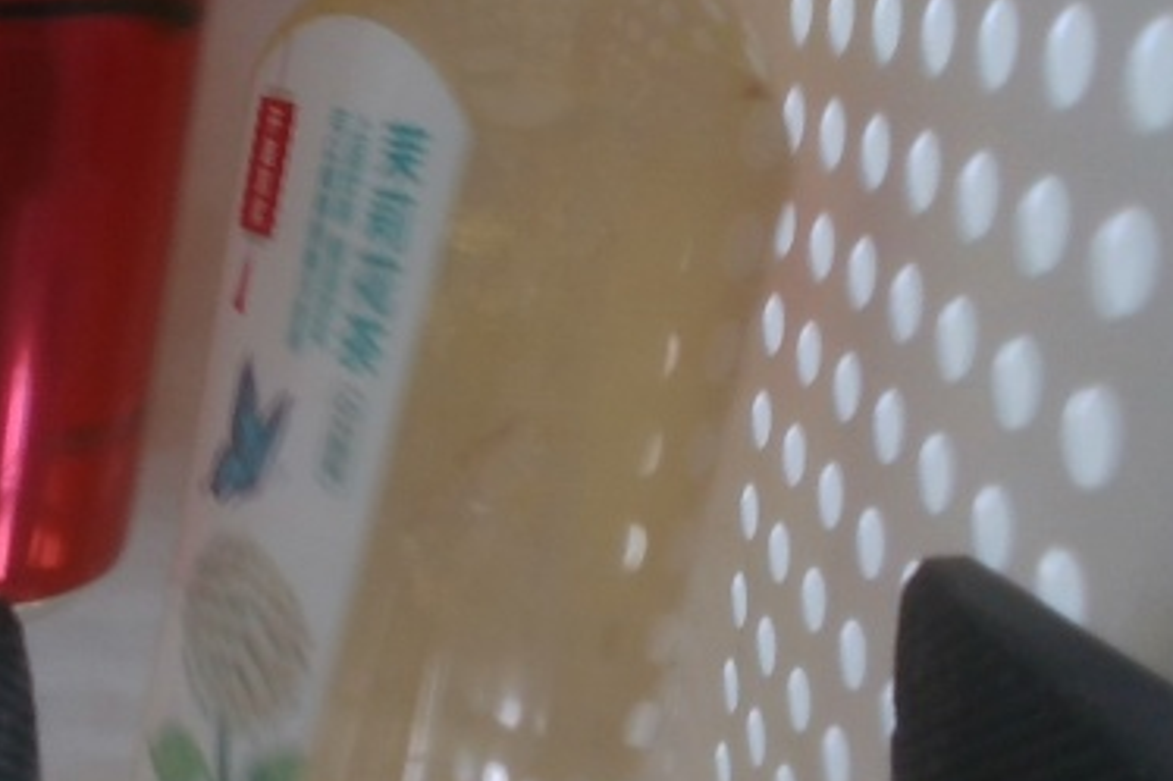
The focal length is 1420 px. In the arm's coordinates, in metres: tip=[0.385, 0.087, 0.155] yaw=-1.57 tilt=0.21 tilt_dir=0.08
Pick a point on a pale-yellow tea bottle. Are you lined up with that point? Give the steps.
Pale-yellow tea bottle: at (462, 359)
Where the gripper would land: (480, 489)
Error right in the picture: about -0.002 m
Error up in the picture: about 0.016 m
Picture right, in the arm's axes = (cos(yaw), sin(yaw)) = (cos(-1.57), sin(-1.57)) = (0.001, -1.000)
Picture up, in the arm's axes = (-sin(yaw), cos(yaw)) = (1.000, 0.001)
Move = error right * picture right + error up * picture up = -0.002 * (0.001, -1.000) + 0.016 * (1.000, 0.001) = (0.016, 0.002) m
Goal = tip + move = (0.385, 0.087) + (0.016, 0.002) = (0.401, 0.089) m
Distance to move = sqrt(0.016^2 + 0.002^2) = 0.016 m
Lined up (within 0.02 m)? 0.016 < 0.02, so yes
